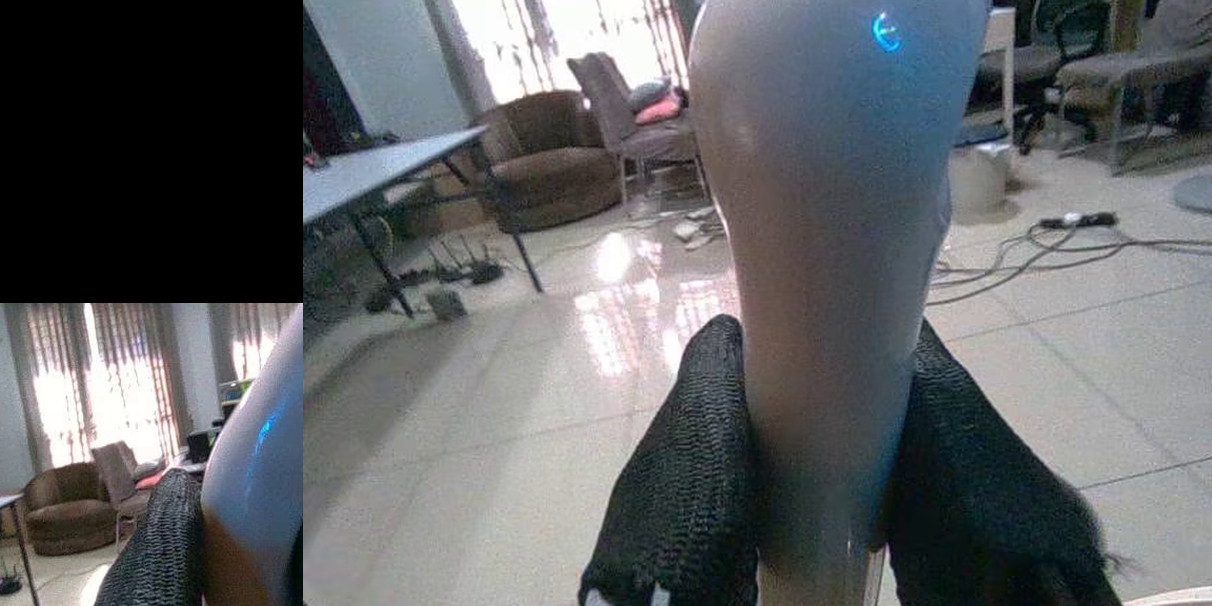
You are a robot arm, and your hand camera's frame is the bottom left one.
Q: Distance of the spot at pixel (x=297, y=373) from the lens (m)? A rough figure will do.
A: Approx. 0.07 meters.
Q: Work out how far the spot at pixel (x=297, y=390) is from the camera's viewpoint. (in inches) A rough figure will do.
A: Approx. 3 inches.
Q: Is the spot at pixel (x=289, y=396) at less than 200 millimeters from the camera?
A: Yes.
